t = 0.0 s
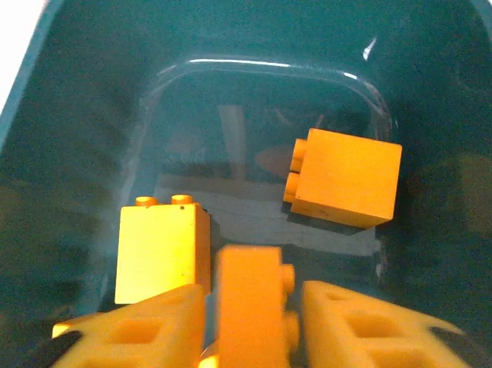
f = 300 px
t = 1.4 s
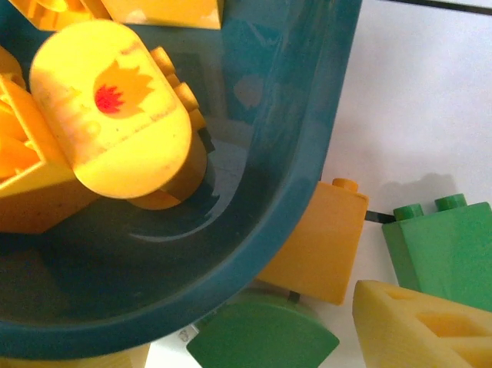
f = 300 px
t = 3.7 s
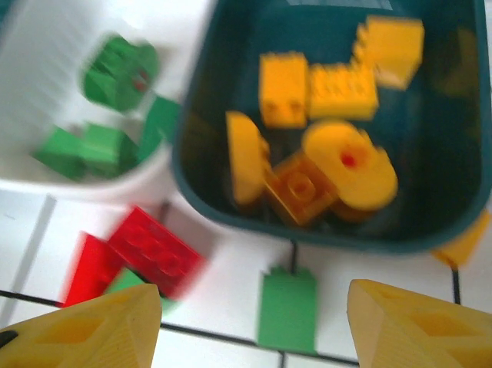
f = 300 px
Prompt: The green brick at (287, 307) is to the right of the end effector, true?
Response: Yes

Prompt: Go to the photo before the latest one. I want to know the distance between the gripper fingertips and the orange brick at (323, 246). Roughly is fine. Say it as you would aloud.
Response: Twenty-nine millimetres

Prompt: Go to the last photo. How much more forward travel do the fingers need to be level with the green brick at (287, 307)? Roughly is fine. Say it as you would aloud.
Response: Fifty-one millimetres

